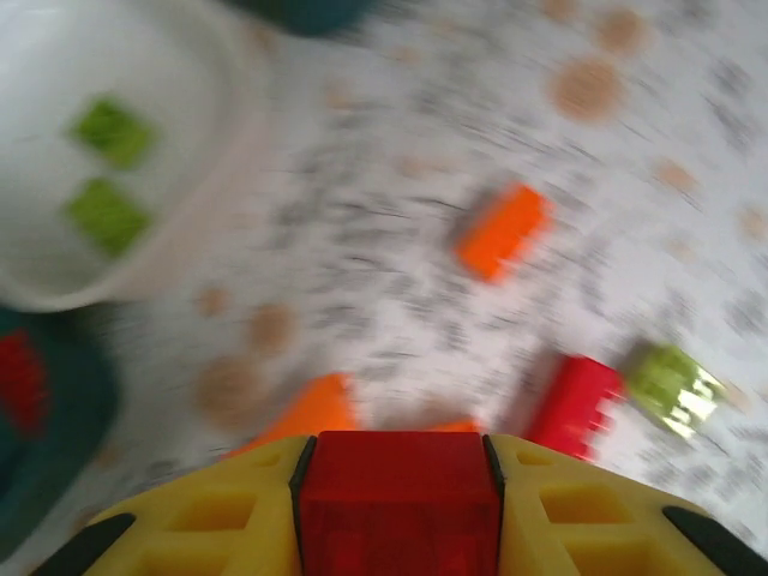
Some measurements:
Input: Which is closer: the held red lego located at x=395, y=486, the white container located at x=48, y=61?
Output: The held red lego
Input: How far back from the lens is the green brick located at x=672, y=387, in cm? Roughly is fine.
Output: 22 centimeters
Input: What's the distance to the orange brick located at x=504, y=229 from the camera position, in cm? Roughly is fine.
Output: 22 centimeters
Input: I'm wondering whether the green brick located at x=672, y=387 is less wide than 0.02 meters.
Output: No
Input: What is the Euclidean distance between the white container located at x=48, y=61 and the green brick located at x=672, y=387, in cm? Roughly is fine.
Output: 41 centimeters
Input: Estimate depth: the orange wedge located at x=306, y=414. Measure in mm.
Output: 219 millimeters
